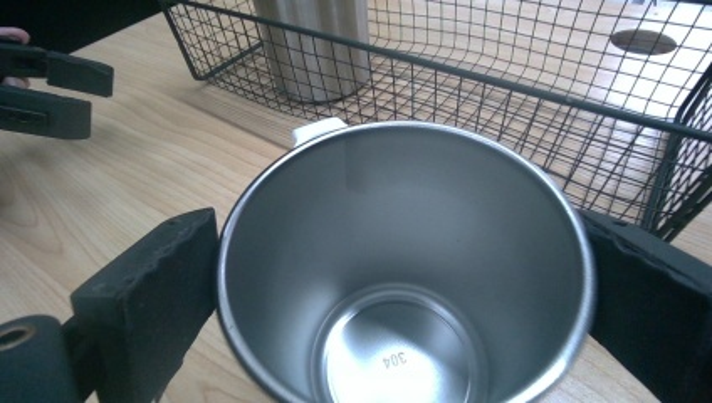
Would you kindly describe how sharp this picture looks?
The picture is a little soft and grainy, though the main shapes are still clear.
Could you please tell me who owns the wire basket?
I'm sorry, but I can't tell who owns the basket from a photo.
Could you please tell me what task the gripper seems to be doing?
Gripping a metal cup
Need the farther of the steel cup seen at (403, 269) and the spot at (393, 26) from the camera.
the spot at (393, 26)
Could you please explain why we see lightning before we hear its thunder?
Light travels through air much faster than sound does, so the flash reaches us first.
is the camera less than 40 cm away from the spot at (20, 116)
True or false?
true
